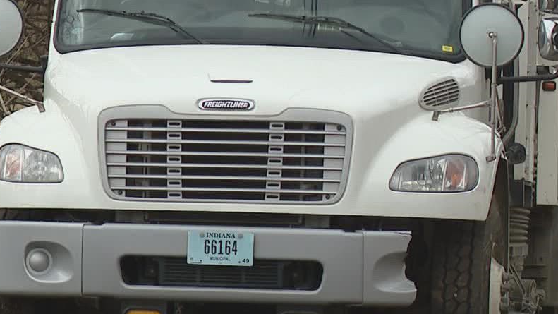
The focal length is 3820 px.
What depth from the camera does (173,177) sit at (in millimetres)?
17359

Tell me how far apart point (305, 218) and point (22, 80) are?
14.8 meters

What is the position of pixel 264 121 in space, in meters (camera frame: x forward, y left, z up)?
(17.30, 0.06, 0.16)

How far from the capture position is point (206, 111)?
1731 cm

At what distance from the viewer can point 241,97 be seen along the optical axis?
1731 cm

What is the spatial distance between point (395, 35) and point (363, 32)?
171 mm

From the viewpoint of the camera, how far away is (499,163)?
18.9 meters

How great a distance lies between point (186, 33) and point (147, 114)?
1366 millimetres

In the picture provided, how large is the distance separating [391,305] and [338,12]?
2.33 m

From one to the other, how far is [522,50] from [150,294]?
4208mm

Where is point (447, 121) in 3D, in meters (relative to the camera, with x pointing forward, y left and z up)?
(18.03, -0.80, 0.17)

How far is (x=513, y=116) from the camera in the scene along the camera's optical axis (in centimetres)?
2005

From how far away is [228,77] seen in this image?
697 inches

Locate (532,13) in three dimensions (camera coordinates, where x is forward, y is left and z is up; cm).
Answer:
(2153, -143, 81)

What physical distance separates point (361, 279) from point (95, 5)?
9.42 ft

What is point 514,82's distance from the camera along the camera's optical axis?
19.9 meters

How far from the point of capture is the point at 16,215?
17.8m

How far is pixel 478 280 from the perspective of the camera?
690 inches
